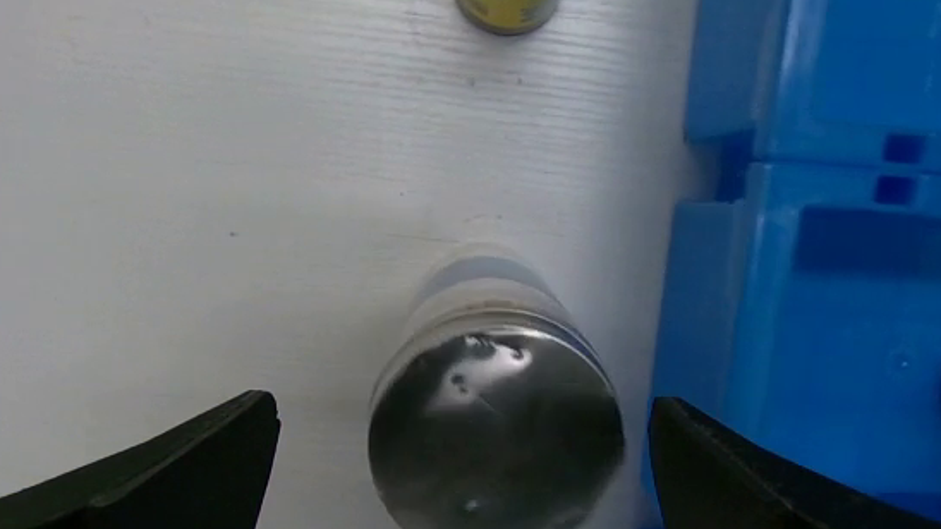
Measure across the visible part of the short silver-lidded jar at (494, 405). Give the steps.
Actual size ≈ 5.6 cm
Edge pixels: (380, 492), (582, 340)
Apparent size = √((582 - 380)² + (492 - 340)²) = 253 px
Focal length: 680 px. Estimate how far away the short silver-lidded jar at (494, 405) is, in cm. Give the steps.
Depth = focal length × actual size / apparent size = 680 × 5.6 / 253 = 15.1 cm
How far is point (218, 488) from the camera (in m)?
0.121
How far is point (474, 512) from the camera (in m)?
0.149
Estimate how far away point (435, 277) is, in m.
0.275
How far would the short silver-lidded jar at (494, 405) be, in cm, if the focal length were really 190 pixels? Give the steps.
Depth = focal length × actual size / apparent size = 190 × 5.6 / 253 = 4.2 cm
